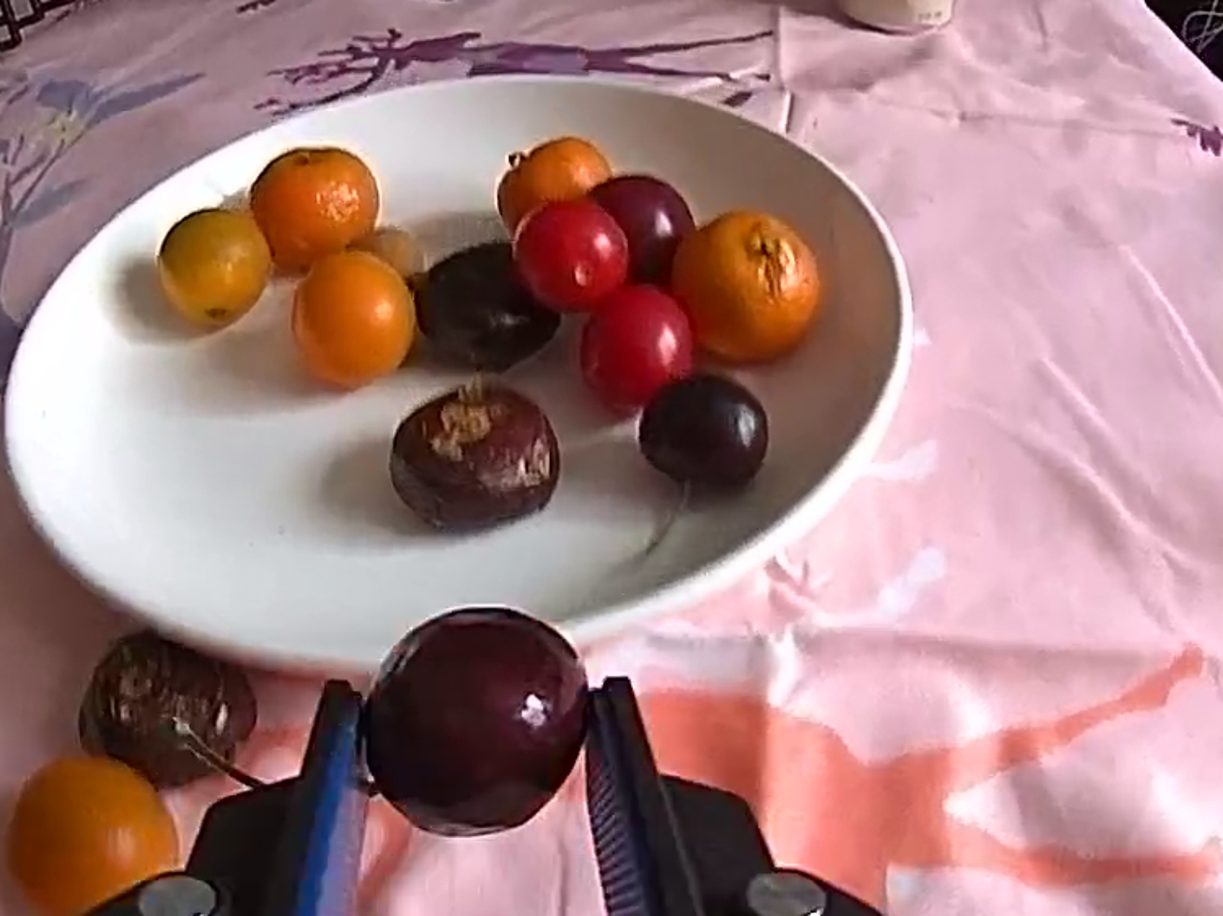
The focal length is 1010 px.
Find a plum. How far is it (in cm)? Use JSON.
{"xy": [475, 721], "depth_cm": 11.2}
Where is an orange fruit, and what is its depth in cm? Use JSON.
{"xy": [746, 279], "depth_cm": 25.0}
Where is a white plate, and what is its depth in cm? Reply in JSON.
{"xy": [220, 493], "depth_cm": 26.5}
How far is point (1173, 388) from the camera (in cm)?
24.4
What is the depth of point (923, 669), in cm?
20.3
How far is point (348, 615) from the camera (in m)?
0.228
